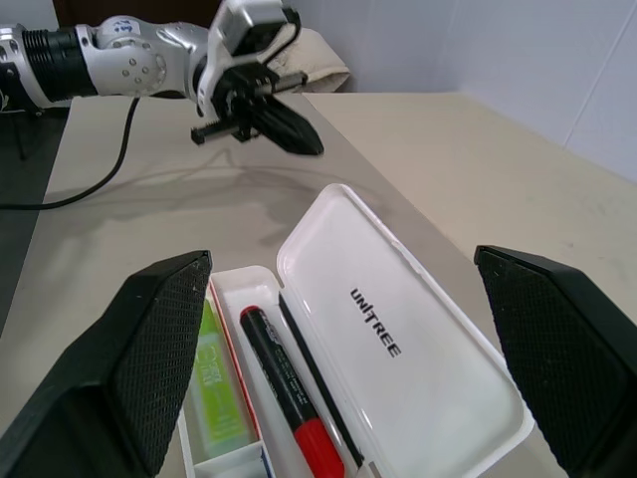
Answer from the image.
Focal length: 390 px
* **the point at 624,385 to the lid near 398,339 dist:** 6.2 inches.
* **the lid near 398,339 depth from viewpoint:** 8.3 inches.
* **the point at 622,336 depth (from camera):** 2.4 inches.
* **3D dist the point at 622,336 to the point at 261,109:** 12.1 inches.
* **camera-to-point at 624,385 distance:** 2.2 inches.
* **distance between the point at 38,231 and the point at 262,211:** 8.0 inches.
